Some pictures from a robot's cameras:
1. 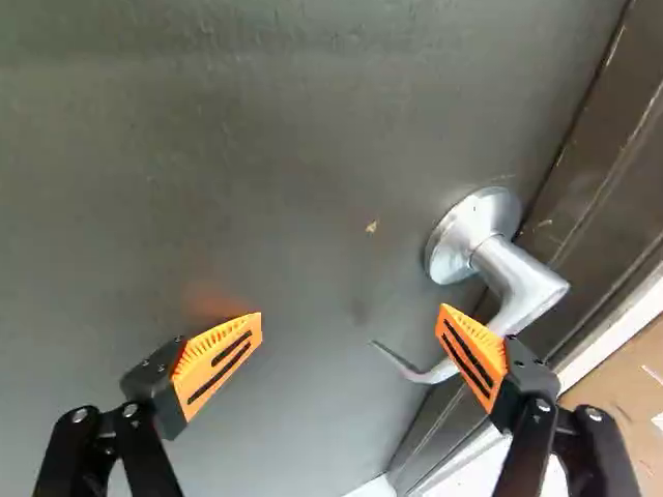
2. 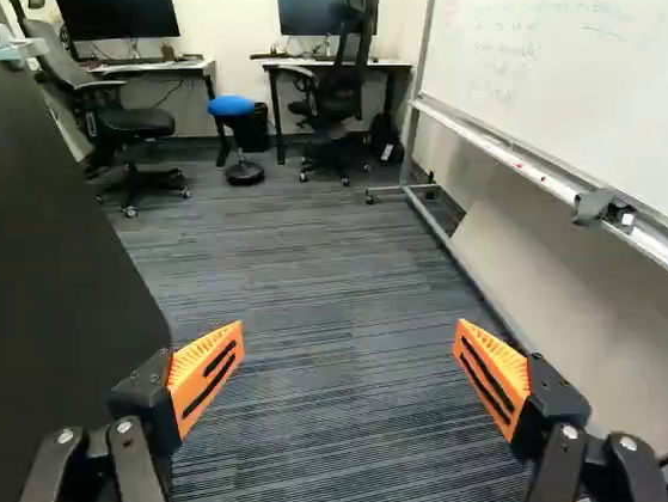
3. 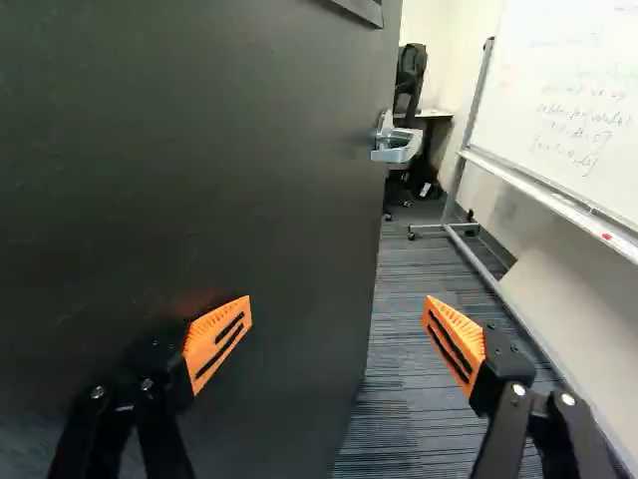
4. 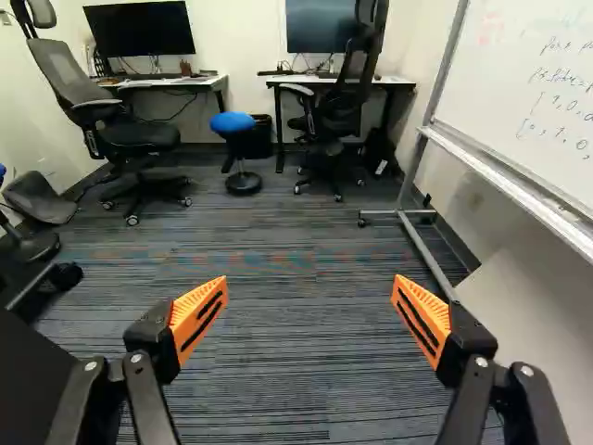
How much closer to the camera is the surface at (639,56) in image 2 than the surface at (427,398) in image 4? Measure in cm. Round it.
19
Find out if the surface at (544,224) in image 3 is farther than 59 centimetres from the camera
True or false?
True.
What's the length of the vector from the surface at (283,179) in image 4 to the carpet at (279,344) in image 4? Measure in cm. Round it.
156
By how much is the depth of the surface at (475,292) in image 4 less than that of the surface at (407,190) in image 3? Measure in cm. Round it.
175
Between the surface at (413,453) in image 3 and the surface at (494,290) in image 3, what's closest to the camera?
surface at (413,453) in image 3
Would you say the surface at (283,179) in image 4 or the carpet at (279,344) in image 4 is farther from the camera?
surface at (283,179) in image 4
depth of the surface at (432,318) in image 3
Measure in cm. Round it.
17
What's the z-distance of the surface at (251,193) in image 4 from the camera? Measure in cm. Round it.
195
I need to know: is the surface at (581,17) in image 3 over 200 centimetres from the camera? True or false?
False.
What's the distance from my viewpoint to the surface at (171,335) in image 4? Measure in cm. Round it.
12
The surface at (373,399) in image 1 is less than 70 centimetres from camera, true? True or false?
True.
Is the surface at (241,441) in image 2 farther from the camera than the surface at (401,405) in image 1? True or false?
True.
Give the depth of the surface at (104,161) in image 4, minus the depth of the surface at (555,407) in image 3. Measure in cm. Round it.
211
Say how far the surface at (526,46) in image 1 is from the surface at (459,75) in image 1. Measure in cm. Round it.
4
